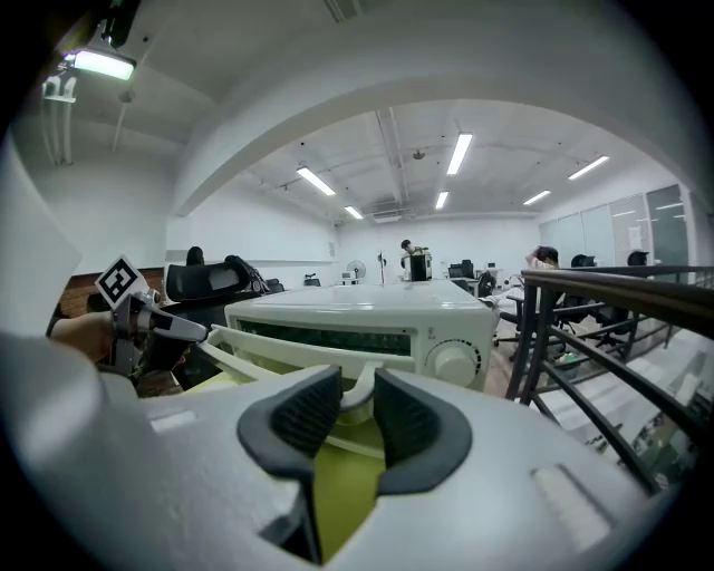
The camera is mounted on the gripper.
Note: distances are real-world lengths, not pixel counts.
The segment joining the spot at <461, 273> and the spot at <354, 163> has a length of 4.6 m.
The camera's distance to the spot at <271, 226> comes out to 3.4 m.
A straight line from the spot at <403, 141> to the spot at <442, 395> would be 3.8 m long.
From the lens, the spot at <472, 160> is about 2.8 m away.
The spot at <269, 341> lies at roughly 0.2 m from the camera.
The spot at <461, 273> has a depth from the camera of 5.1 m.
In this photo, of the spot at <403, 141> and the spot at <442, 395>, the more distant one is the spot at <403, 141>.
